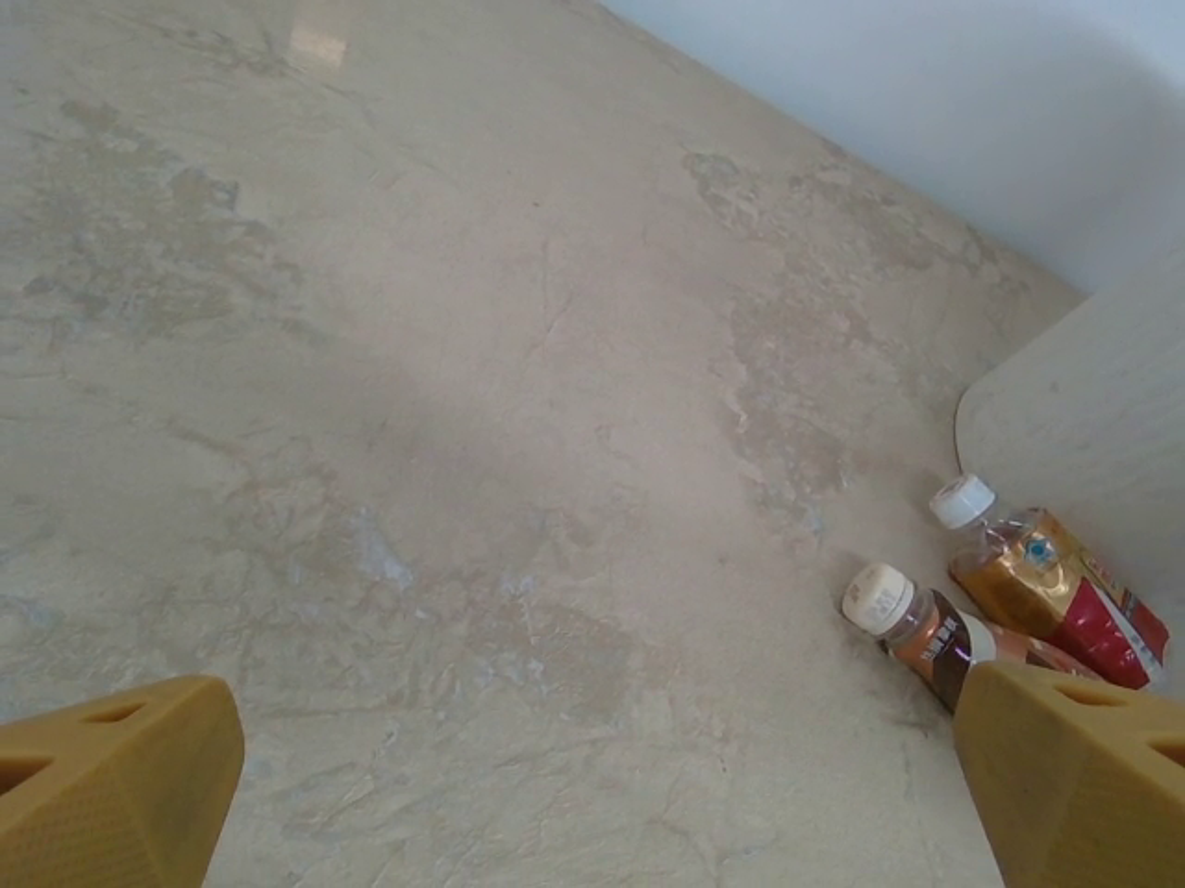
Work out the camera-relative left/right, up/down and forward/back move that takes the white cap at pixel (x=965, y=498) to the spot where the brown bottle at pixel (x=923, y=629) is.
(1) right 5 centimeters, up 6 centimeters, back 6 centimeters
(2) left 5 centimeters, up 6 centimeters, back 6 centimeters
(3) left 5 centimeters, down 6 centimeters, back 6 centimeters
(4) right 5 centimeters, down 6 centimeters, back 6 centimeters
(3) left 5 centimeters, down 6 centimeters, back 6 centimeters
Is the white cap at pixel (x=965, y=498) wider than a width of 1 centimeter?
(1) Yes
(2) No
(1) Yes
